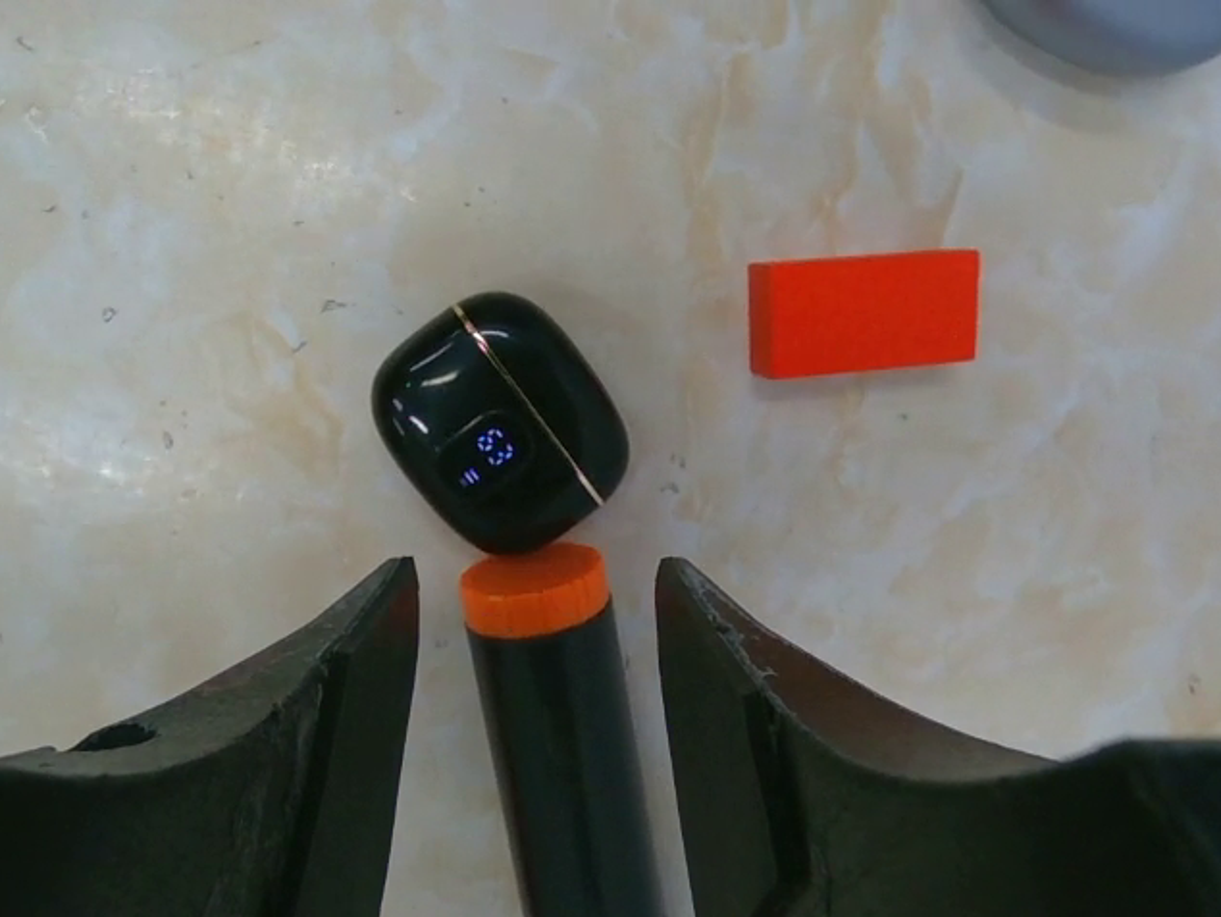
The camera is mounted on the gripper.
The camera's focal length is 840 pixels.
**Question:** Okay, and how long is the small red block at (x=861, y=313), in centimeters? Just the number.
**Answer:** 5.2

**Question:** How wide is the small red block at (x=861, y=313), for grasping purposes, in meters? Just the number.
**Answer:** 0.026

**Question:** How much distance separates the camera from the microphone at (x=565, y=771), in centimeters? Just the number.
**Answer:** 18.2

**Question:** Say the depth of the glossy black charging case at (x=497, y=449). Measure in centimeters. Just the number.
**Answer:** 16.9

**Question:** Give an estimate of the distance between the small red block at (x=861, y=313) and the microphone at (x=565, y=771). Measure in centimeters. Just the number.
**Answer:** 12.1

